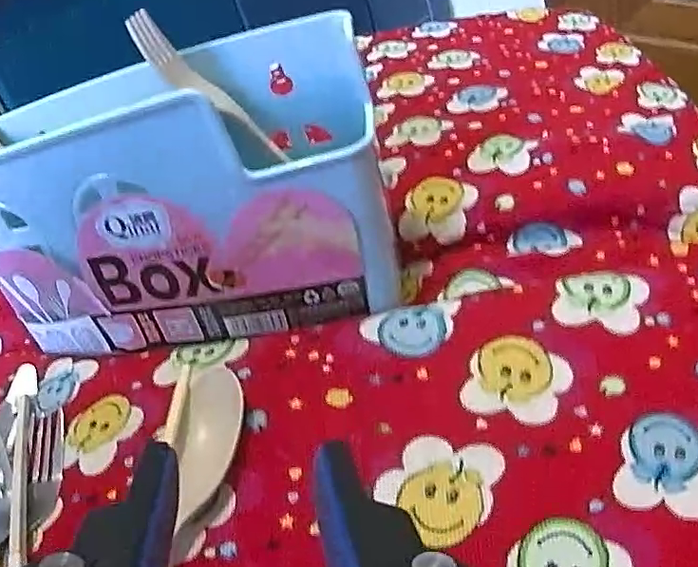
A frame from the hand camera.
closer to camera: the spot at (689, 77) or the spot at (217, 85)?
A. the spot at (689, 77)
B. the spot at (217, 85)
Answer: B
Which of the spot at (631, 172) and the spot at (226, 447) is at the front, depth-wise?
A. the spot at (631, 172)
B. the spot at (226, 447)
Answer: B
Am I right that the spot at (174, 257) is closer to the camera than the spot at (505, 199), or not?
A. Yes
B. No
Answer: A
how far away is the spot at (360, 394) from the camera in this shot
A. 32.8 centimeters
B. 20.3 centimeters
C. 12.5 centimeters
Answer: B
